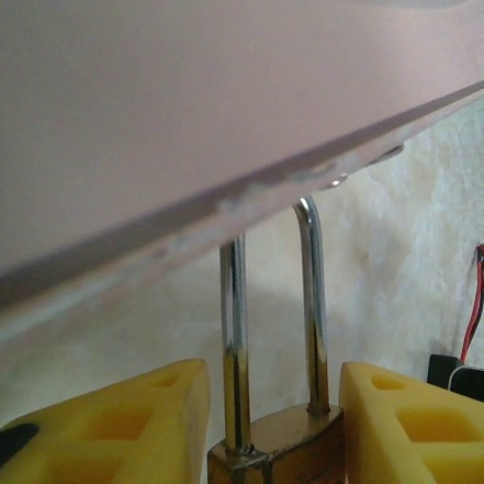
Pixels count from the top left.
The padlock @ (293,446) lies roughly 21mm from the fingertips.
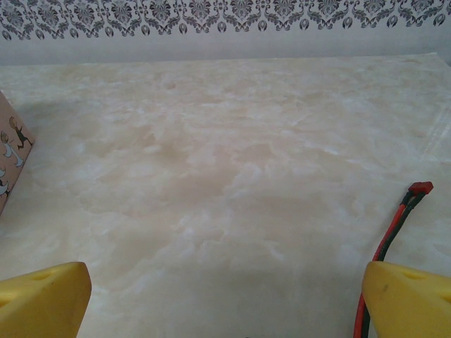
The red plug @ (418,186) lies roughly 193mm from the fingertips.
